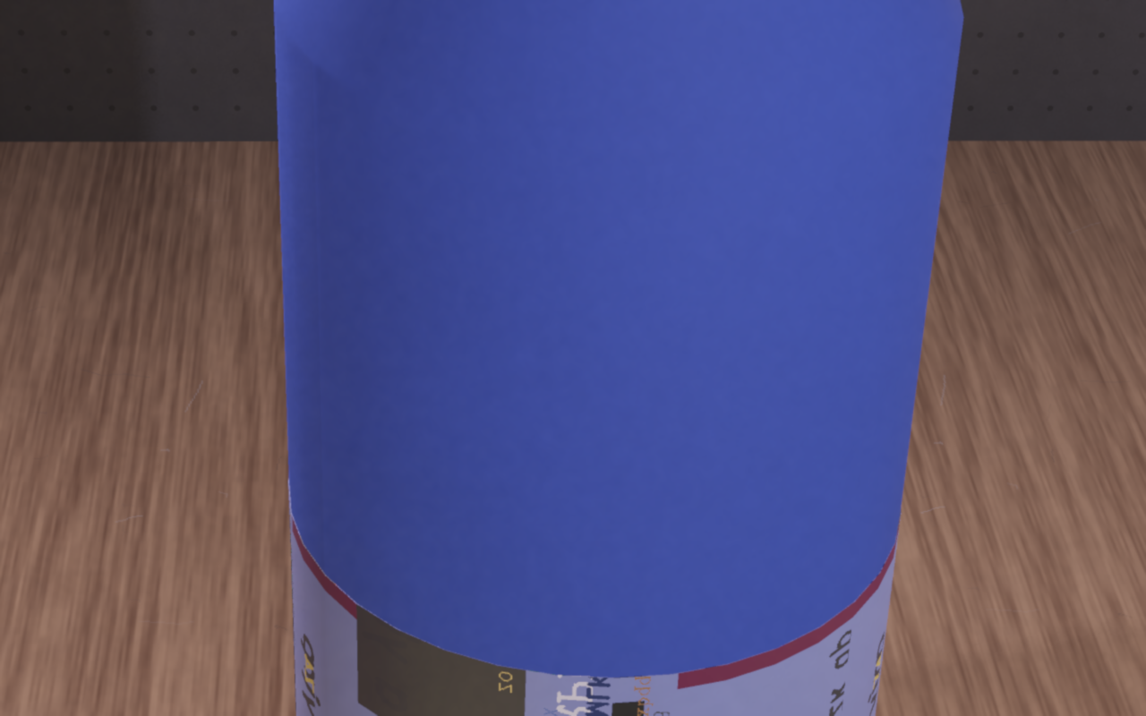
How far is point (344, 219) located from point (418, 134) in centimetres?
2.1

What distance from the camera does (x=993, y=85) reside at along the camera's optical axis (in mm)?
787

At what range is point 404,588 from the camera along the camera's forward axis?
1.106ft

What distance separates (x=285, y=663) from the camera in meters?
0.57

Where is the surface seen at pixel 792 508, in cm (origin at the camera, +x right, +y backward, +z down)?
(2.8, -32.9, 1.9)

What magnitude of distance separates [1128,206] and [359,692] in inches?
18.27

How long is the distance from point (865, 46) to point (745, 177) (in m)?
0.02

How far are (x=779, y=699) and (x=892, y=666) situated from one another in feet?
0.79

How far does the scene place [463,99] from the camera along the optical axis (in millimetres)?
296

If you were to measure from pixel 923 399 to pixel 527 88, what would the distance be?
0.40 meters

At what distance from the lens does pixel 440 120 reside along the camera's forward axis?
29.7 cm

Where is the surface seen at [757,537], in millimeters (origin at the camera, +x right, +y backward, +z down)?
(24, -328, 23)

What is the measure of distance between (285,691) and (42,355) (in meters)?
0.15

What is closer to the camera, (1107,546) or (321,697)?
(321,697)

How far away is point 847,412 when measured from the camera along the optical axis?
1.073 ft

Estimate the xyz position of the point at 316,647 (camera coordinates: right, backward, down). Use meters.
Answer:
(-0.036, -0.362, 0.041)

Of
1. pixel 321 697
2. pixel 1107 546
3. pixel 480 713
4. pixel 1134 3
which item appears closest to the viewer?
pixel 480 713

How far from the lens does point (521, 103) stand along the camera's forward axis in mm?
293

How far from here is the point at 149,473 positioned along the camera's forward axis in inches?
24.97

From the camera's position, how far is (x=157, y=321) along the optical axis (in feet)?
2.27

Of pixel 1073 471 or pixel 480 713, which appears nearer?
pixel 480 713

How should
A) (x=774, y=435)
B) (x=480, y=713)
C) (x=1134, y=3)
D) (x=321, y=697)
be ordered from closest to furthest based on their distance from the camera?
(x=774, y=435)
(x=480, y=713)
(x=321, y=697)
(x=1134, y=3)
